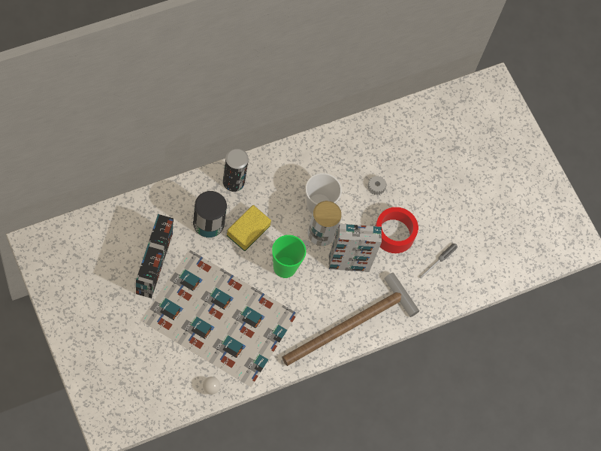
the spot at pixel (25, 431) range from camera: 3.67 m.
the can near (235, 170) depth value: 3.19 m.
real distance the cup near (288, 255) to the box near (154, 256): 0.33 m.
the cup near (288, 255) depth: 3.24 m.
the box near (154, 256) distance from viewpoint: 3.11 m.
